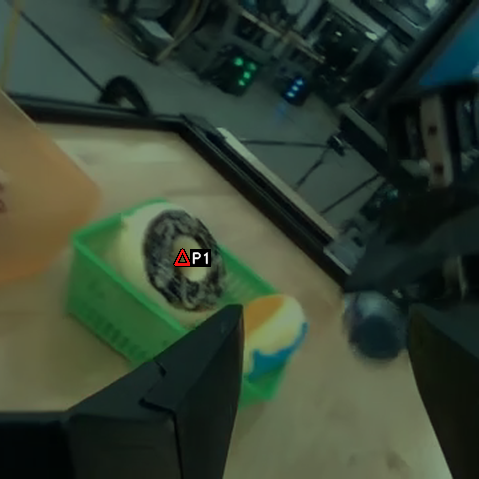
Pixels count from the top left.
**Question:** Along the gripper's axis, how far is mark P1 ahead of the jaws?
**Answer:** around 0.162 meters

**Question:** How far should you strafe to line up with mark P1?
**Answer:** 0.076 meters to the left

